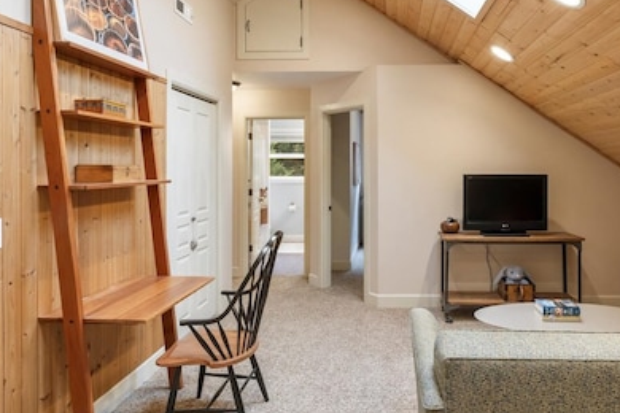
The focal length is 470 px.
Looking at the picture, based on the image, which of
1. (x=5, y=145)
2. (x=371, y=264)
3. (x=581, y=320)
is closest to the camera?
(x=5, y=145)

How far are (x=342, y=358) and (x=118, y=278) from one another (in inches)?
62.0

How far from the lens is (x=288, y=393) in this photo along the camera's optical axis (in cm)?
295

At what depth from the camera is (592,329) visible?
2492 millimetres

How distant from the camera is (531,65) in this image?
3193mm

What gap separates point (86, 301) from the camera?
2.56 metres

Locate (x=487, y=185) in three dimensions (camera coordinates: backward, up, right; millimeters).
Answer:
(-4226, 202, 1687)

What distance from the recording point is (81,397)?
7.50 feet

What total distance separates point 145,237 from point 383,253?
2279mm

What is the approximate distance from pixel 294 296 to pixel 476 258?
1.96m

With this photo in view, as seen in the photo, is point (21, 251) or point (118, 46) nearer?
point (21, 251)

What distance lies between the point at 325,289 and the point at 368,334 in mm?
1514

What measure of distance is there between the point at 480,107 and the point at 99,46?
3.34 meters

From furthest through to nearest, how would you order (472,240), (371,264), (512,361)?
(371,264) > (472,240) > (512,361)

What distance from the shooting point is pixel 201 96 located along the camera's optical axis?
161 inches

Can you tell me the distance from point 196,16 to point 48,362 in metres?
2.75

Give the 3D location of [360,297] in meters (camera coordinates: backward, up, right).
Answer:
(-5.04, -0.97, 0.56)

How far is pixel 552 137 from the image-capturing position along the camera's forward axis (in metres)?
4.28

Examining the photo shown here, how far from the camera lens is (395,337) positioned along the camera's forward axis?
149 inches

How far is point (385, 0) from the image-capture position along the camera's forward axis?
409 centimetres

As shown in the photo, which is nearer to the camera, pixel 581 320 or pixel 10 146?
pixel 10 146

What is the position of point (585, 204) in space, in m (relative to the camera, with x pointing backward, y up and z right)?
(-4.26, 0.02, 2.72)

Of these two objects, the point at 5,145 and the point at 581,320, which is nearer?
the point at 5,145
